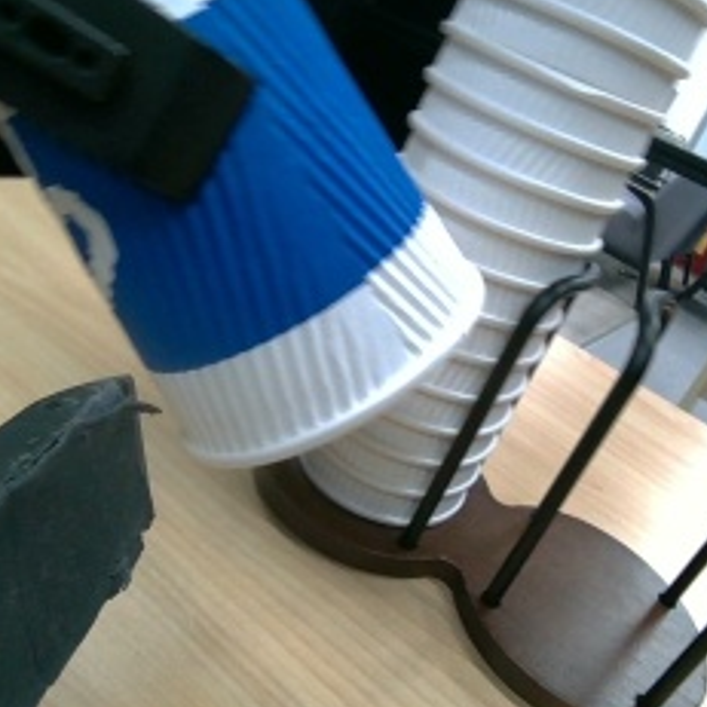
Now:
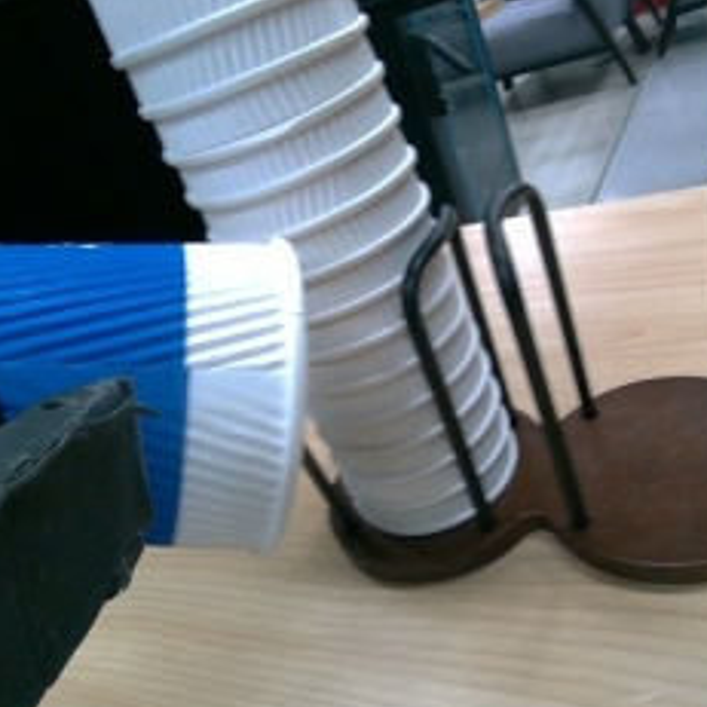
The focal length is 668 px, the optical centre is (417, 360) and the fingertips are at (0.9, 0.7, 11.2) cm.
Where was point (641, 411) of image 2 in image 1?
[581, 548]
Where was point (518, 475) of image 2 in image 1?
[452, 521]
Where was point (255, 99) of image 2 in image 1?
[586, 48]
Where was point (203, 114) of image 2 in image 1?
[533, 19]
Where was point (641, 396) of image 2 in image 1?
[587, 536]
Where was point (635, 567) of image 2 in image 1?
[516, 670]
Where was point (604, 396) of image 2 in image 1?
[565, 516]
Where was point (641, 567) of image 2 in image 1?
[522, 674]
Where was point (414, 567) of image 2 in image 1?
[321, 530]
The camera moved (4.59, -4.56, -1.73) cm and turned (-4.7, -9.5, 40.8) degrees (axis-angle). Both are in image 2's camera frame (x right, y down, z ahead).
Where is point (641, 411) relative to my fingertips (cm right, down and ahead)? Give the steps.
In image 1: (581, 548)
Lens distortion: small
Without the rotation = (581, 548) rotated by (4.7, 9.5, -40.8) degrees = (764, 306)
Parallax in x = 764 − 641 = 123 px
Pixels from centre = 764 − 417 = 347 px
Depth = (focal length × move right − pixels from centre × move ahead) / parallax = (668 × 4.59 − 347 × (-1.73)) / 123 = (3066.12 − (-600.31)) / 123 = 3666.43 / 123 = 29.8 cm
Right of the camera = (x − centre x) × depth / focal length = (641 − 417) × 29.8 / 668 = 10.0 cm
Down from the camera = (y − centre y) × depth / focal length = (411 − 360) × 29.8 / 668 = 2.3 cm
From the fingertips = (right, down, depth) − fingertips = (10.0, 2.3, 29.8) − (0.9, 0.7, 11.2) = (9.1, 1.6, 18.6) cm
Between the fingers? no
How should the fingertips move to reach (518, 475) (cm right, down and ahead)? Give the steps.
In image 1: (452, 521)
Lens distortion: small
Without the rotation = (452, 521) rotated by (4.7, 9.5, -40.8) degrees = (636, 372)
Parallax in x = 636 − 518 = 118 px
Pixels from centre = 636 − 417 = 219 px
Depth = (focal length × move right − pixels from centre × move ahead) / parallax = (668 × 4.59 − 219 × (-1.73)) / 118 = (3066.12 − (-378.87)) / 118 = 3444.99 / 118 = 29.2 cm
Right of the camera = (x − centre x) × depth / focal length = (518 − 417) × 29.2 / 668 = 4.4 cm
Down from the camera = (y − centre y) × depth / focal length = (475 − 360) × 29.2 / 668 = 5.0 cm
From the fingertips = (right, down, depth) − fingertips = (4.4, 5.0, 29.2) − (0.9, 0.7, 11.2) = (3.5, 4.3, 18.0) cm
Between the fingers? no
